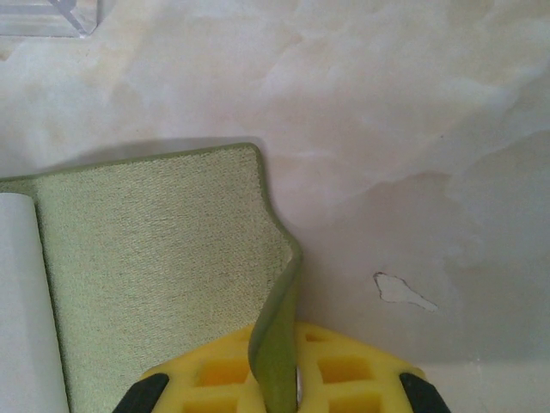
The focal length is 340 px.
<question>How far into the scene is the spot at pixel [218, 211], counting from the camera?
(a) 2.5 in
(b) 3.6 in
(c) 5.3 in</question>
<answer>b</answer>
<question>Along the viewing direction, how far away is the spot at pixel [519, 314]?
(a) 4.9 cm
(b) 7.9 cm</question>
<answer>b</answer>
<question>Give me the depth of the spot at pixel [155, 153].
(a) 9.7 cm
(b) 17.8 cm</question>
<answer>a</answer>
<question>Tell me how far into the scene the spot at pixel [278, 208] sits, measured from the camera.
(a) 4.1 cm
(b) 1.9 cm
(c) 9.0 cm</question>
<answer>c</answer>
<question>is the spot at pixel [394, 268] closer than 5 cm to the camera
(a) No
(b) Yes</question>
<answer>a</answer>
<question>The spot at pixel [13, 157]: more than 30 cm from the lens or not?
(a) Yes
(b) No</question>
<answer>b</answer>
